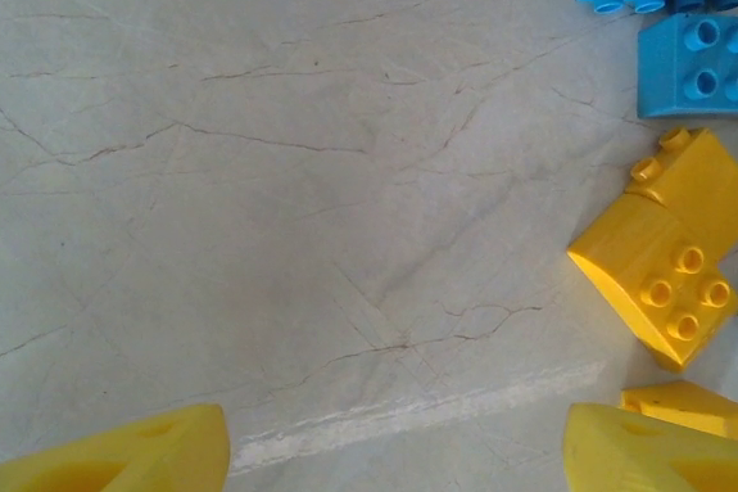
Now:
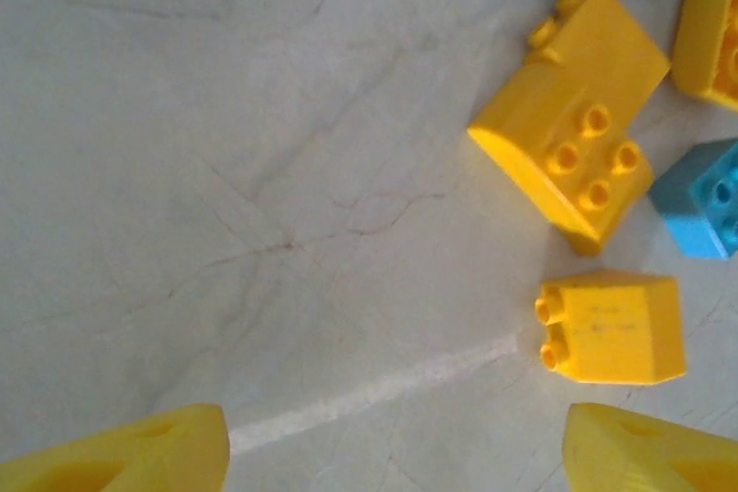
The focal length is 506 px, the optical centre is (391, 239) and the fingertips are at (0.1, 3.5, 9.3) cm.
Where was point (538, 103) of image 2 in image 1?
[637, 238]
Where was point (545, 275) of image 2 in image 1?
[626, 382]
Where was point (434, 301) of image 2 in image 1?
[523, 400]
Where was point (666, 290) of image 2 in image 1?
out of view
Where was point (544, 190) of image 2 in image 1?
[635, 314]
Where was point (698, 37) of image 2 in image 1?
out of view
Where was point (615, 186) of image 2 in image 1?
[703, 320]
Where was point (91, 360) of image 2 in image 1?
[238, 429]
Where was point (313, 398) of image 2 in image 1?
[412, 476]
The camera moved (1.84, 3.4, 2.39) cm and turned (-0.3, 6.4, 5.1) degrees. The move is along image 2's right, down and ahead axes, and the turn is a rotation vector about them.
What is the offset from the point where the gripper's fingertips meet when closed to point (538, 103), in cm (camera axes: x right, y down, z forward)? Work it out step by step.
Same point in image 1: (637, 238)
Lens distortion: small
With the camera's turn undone = (637, 238) rotated by (0.3, -6.4, -5.1) degrees = (569, 217)
Parallax in y = 217 - 103 = 114 px
Pixels from centre = 217 - 239 = -22 px
Depth = (focal length × move down - pixels from centre × move ahead) / parallax = (506 × 3.4 - (-22) × 2.39) / 114 = (1720.4 - (-52.58)) / 114 = 1772.98 / 114 = 15.6 cm
Right of the camera = (x - centre x) × depth / focal length = (538 - 391) × 15.6 / 506 = 4.5 cm
Down from the camera = (y - centre y) × depth / focal length = (103 - 239) × 15.6 / 506 = -4.2 cm
Offset = (right, down, depth) - fingertips = (4.5, -4.2, 15.6) - (0.1, 3.5, 9.3) = (4.4, -7.7, 6.3) cm
Between the fingers? no
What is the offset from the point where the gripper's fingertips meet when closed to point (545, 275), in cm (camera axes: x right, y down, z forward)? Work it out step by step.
Same point in image 1: (626, 382)
Lens distortion: small
With the camera's turn undone = (626, 382) rotated by (0.3, -6.4, -5.1) degrees = (571, 355)
Parallax in y = 355 - 275 = 80 px
Pixels from centre = 355 - 239 = 116 px
Depth = (focal length × move down - pixels from centre × move ahead) / parallax = (506 × 3.4 - 116 × 2.39) / 80 = (1720.4 - 277.24) / 80 = 1443.16 / 80 = 18.0 cm
Right of the camera = (x - centre x) × depth / focal length = (545 - 391) × 18.0 / 506 = 5.5 cm
Down from the camera = (y - centre y) × depth / focal length = (275 - 239) × 18.0 / 506 = 1.3 cm
Offset = (right, down, depth) - fingertips = (5.5, 1.3, 18.0) - (0.1, 3.5, 9.3) = (5.4, -2.2, 8.7) cm
Between the fingers? no
